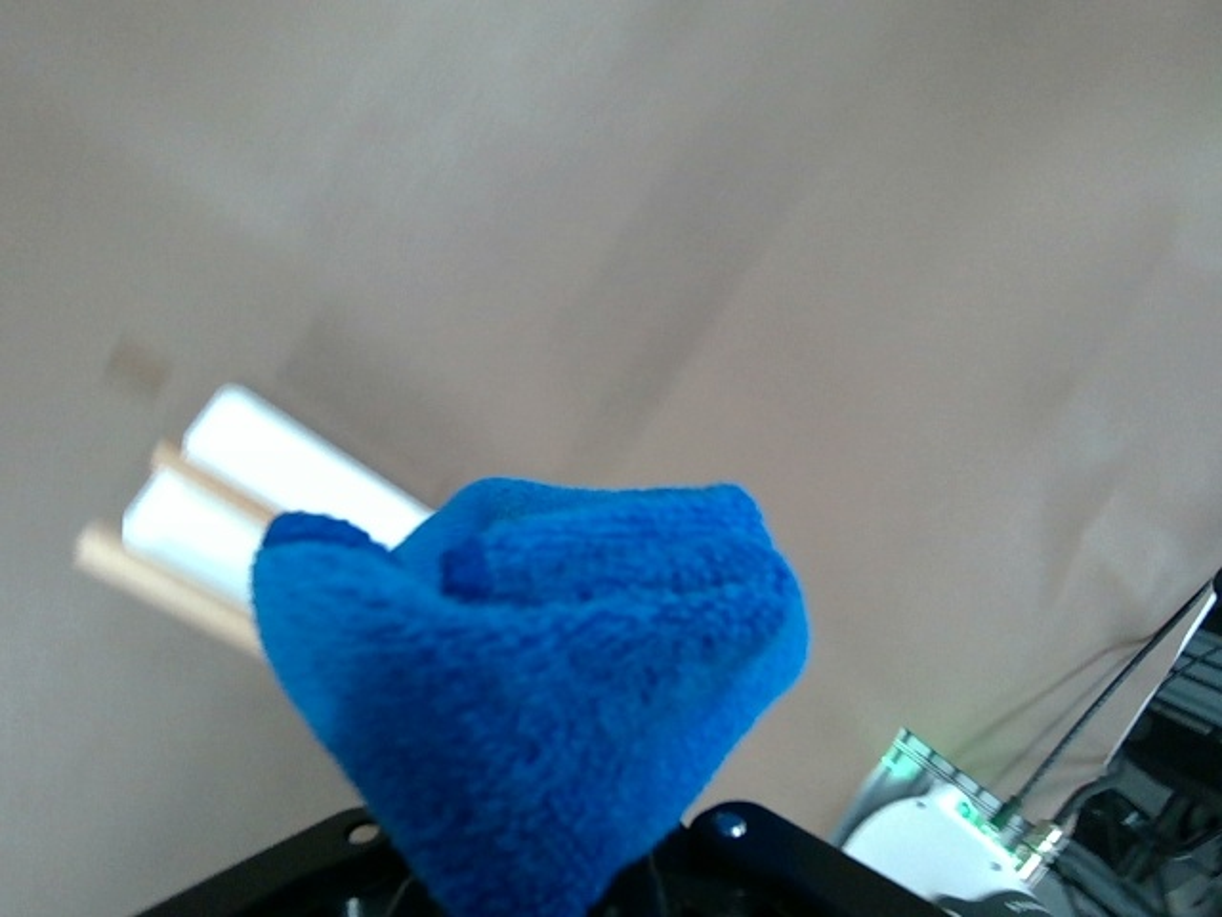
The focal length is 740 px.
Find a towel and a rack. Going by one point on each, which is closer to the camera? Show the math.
Towel: at (533, 690), depth ≈ 7.5 cm
Rack: at (230, 507), depth ≈ 35.3 cm
Compare the depths: 7.5 < 35.3
Closer to the camera: towel
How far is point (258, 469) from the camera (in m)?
0.451
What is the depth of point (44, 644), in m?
0.433
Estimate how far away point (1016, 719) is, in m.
0.708
